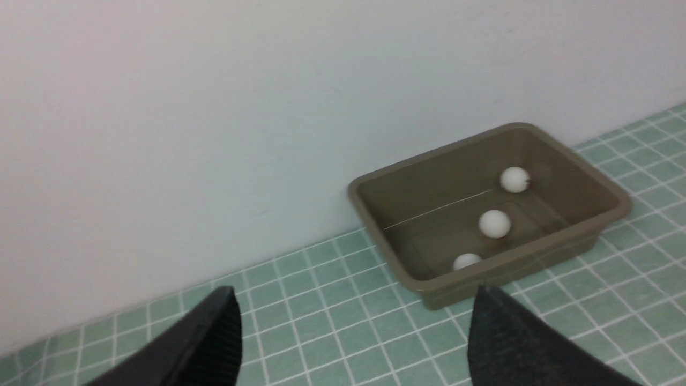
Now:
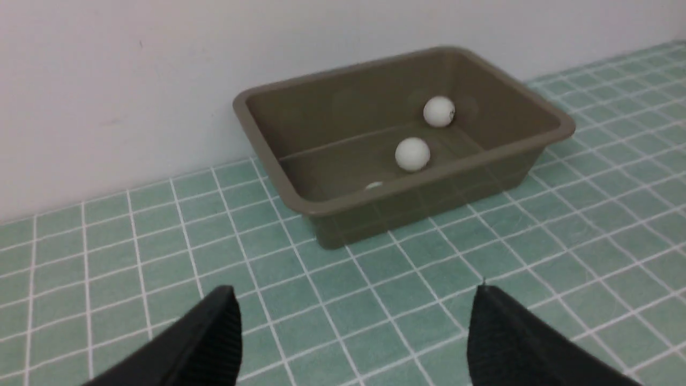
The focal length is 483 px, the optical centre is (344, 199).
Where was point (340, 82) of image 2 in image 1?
[432, 168]
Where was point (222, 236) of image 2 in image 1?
[348, 298]
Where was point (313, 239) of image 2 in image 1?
[419, 300]
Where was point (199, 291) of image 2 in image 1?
[338, 343]
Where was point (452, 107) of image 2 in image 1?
[526, 176]
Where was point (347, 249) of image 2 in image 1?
[447, 309]
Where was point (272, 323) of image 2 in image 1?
[394, 371]
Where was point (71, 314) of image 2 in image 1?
[252, 359]
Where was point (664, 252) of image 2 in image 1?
out of view
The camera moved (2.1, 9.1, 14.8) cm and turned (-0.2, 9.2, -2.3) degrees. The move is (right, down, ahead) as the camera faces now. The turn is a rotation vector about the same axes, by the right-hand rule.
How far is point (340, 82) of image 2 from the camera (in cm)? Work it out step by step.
Match in image 1: (432, 168)
Lens distortion: small
Corrected for the turn = (432, 168) rotated by (0.2, -9.2, 2.3) degrees = (355, 169)
Shift in y = 169 − 82 = 87 px
Pixels from centre = 169 − 199 = -30 px
Depth = (focal length × move down − pixels from centre × move ahead) / shift = (483 × 9.1 − (-30) × 14.8) / 87 = (4395.3 − (-444)) / 87 = 4839.3 / 87 = 55.6 cm
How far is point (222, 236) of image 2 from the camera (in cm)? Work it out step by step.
Match in image 1: (348, 298)
Lens distortion: small
Corrected for the turn = (348, 298) rotated by (0.2, -9.2, 2.3) degrees = (266, 296)
Shift in y = 296 − 236 = 60 px
Pixels from centre = 296 − 199 = 97 px
Depth = (focal length × move down − pixels from centre × move ahead) / shift = (483 × 9.1 − 97 × 14.8) / 60 = (4395.3 − 1435.6) / 60 = 2959.7 / 60 = 49.3 cm
